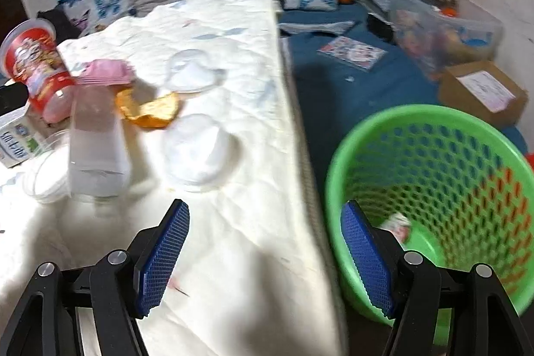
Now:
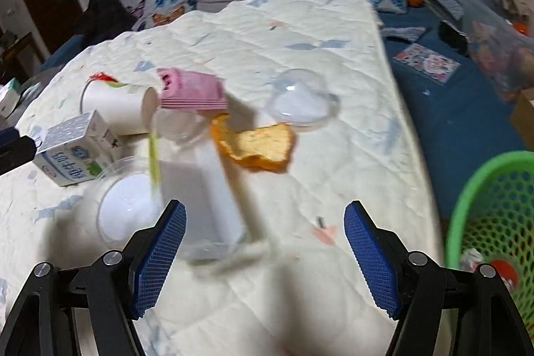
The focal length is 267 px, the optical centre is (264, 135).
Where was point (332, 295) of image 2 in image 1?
[199, 217]
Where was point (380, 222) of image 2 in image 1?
[246, 160]
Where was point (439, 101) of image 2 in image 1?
[362, 86]
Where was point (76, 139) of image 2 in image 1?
[18, 118]
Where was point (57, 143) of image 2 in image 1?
[4, 124]
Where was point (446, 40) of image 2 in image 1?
[374, 31]
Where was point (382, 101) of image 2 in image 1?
[265, 70]
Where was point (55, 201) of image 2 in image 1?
[4, 180]
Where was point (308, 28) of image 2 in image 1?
[216, 22]
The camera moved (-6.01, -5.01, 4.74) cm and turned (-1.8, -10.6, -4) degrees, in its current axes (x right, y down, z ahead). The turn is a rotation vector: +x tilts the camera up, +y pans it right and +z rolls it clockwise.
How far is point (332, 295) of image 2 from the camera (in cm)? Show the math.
Same point in image 1: (199, 217)
Lens distortion: too large to triangulate
Depth by eye ≈ 14.5 cm
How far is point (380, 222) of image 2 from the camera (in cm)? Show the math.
Same point in image 1: (246, 160)
Lens distortion: too large to triangulate
Depth by eye ≈ 17.1 cm
